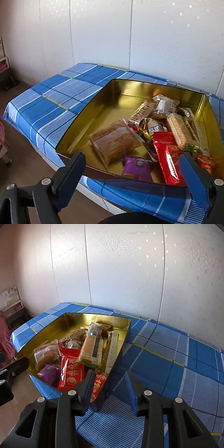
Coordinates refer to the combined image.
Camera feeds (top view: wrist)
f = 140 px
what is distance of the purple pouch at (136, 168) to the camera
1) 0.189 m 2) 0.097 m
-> 1
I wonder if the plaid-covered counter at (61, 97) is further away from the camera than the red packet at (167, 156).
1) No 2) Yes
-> 2
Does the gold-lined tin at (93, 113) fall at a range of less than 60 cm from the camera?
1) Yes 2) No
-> 1
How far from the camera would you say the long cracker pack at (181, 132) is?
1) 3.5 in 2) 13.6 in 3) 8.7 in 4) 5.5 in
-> 3
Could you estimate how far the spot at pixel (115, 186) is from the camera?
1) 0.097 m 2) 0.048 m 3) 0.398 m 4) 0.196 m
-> 4
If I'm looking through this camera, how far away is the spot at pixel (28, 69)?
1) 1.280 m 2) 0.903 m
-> 1
